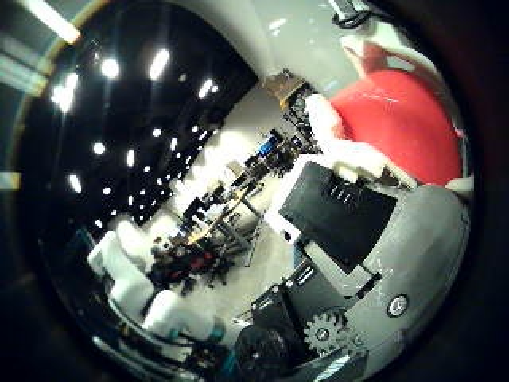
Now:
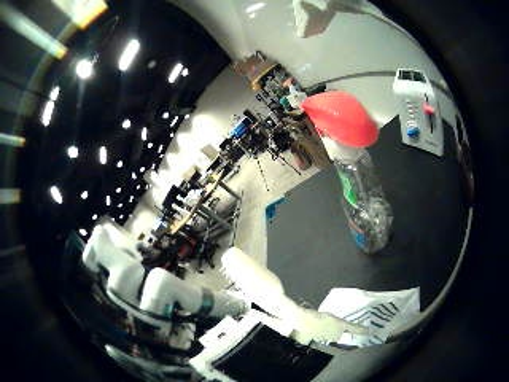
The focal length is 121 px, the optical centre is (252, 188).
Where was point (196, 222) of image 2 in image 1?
[214, 235]
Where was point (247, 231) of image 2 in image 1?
[265, 253]
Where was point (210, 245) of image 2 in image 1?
[225, 262]
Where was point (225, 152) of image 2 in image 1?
[249, 169]
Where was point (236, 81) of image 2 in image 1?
[264, 100]
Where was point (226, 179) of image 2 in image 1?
[249, 196]
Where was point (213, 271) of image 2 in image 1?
[225, 288]
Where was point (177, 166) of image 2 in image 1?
[202, 178]
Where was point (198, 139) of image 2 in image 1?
[224, 154]
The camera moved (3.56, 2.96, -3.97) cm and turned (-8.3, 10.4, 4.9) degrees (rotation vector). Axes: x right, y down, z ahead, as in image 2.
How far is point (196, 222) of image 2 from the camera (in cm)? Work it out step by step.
In image 1: (214, 235)
Lens distortion: small
With the camera's turn undone = (214, 235) rotated by (8.3, -10.4, -4.9) degrees = (194, 222)
Shift in x = 194 - 196 = -2 px, too small to triangulate
Estimated depth ≈ 362.6 cm
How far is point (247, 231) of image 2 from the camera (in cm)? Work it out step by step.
In image 1: (265, 253)
Lens distortion: small
With the camera's turn undone = (265, 253) rotated by (8.3, -10.4, -4.9) degrees = (247, 231)
Shift in x = 247 - 247 = 0 px, too small to triangulate
Estimated depth ≈ 177.3 cm
